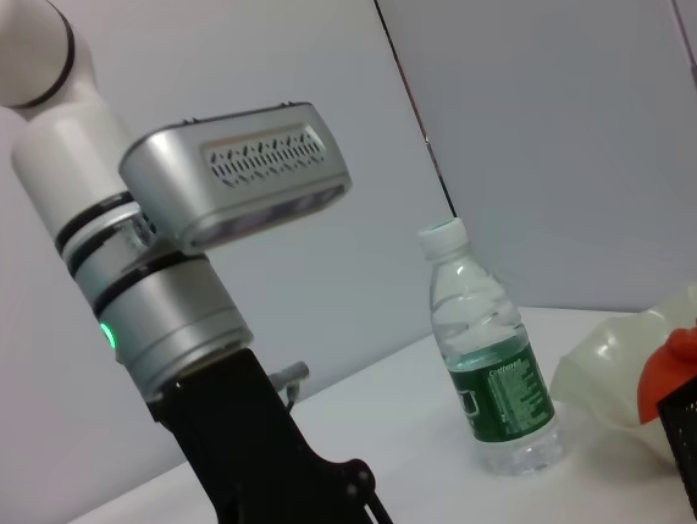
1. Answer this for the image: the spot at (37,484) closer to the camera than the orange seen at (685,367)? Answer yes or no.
no
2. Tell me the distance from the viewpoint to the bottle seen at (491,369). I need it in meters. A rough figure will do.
It's 0.49 meters away.
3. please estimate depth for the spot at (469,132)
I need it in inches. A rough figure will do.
It's about 34 inches away.
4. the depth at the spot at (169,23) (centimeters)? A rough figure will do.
Close to 84 centimeters.
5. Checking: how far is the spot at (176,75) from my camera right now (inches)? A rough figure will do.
It's 33 inches away.
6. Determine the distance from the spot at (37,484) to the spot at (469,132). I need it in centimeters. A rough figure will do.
Just about 62 centimeters.
